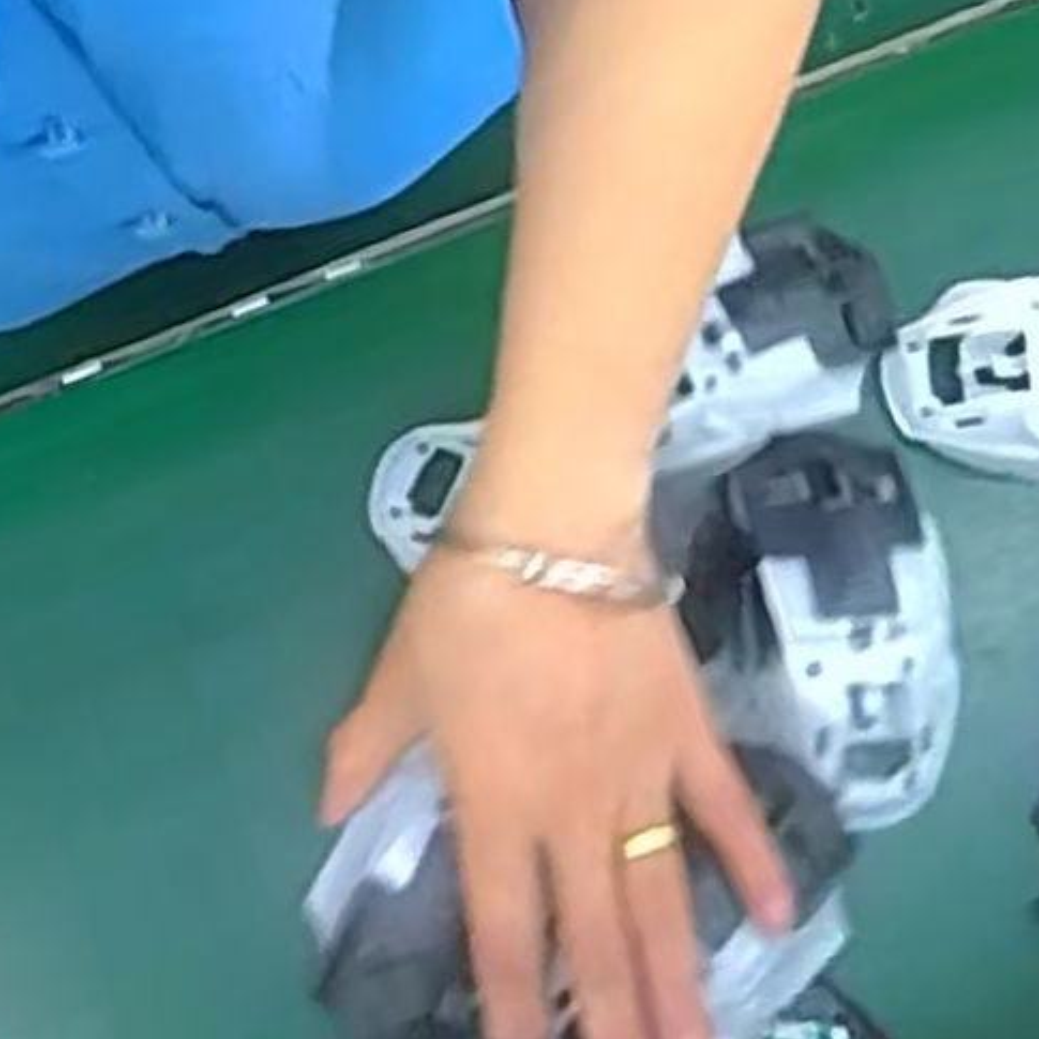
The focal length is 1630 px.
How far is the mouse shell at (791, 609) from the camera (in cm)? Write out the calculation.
Edge pixels: (763, 448), (904, 823)
Real span ≈ 12.2 cm
Span in the image = √((904 − 763)² + (823 − 448)²) = 401 px
Depth = focal length × real span ÷ span in the image = 1630 × 12.2 ÷ 401 = 49.6 cm
